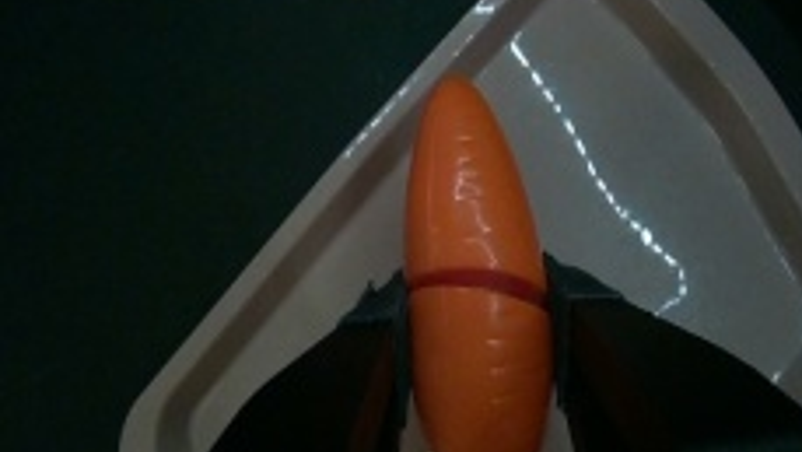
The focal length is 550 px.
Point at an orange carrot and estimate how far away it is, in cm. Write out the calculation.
Pixel: (474, 271)
Edge pixels: (408, 282), (544, 274)
Size in the image = sqrt((544 - 408)^2 + (282 - 274)^2) = 136 px
Real size: about 3.2 cm
Depth = focal length * real size / size in the image = 550 * 3.2 / 136 = 12.9 cm
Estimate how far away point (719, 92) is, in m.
0.179
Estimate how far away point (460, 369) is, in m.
0.121
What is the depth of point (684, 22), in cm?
18.1
